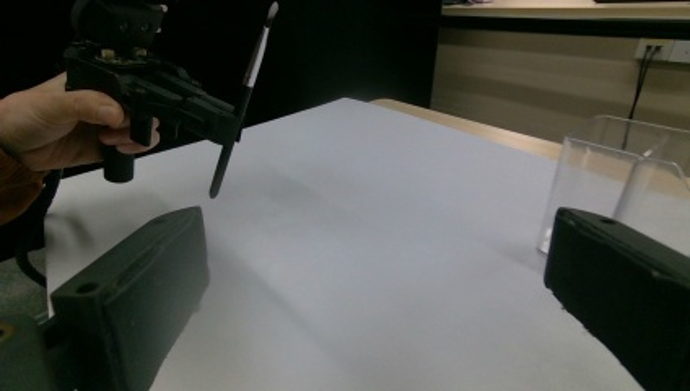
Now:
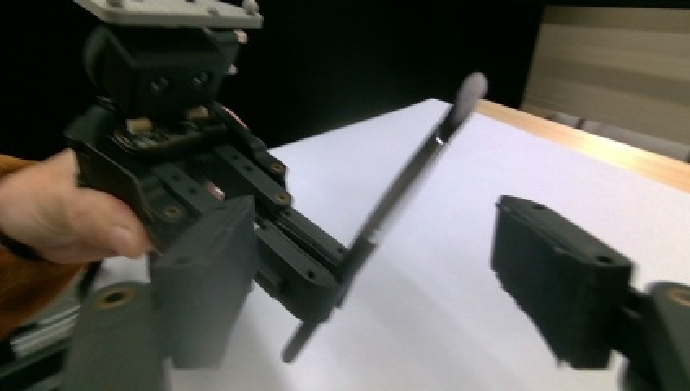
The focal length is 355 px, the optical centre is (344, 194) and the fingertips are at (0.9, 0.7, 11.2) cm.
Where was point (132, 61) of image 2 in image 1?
[108, 9]
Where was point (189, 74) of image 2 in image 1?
[140, 22]
